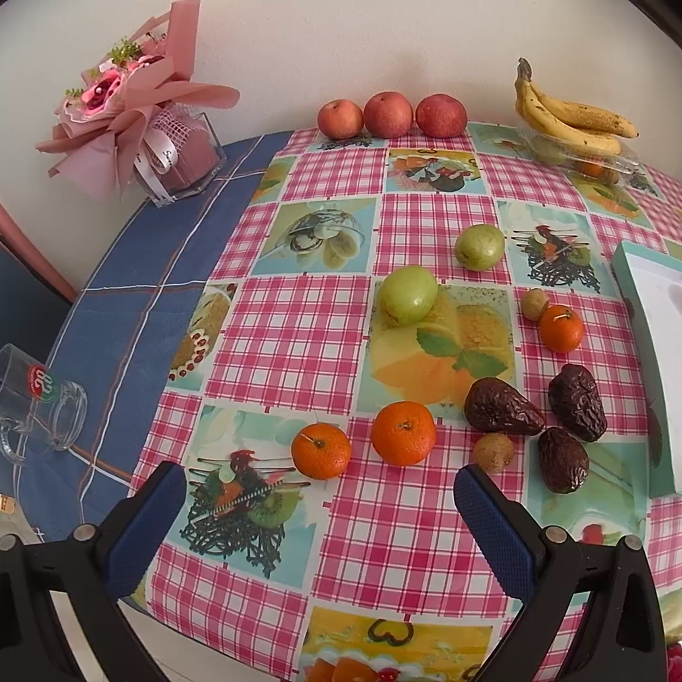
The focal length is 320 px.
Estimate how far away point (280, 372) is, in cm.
24.6
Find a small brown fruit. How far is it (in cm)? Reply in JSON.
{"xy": [493, 453], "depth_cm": 15.9}
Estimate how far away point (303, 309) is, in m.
0.269
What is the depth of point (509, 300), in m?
0.224
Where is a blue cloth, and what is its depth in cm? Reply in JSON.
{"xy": [123, 330], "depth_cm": 32.8}
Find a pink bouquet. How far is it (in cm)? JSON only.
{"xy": [97, 134], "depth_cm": 26.6}
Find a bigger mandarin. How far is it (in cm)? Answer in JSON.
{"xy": [403, 434], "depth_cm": 17.2}
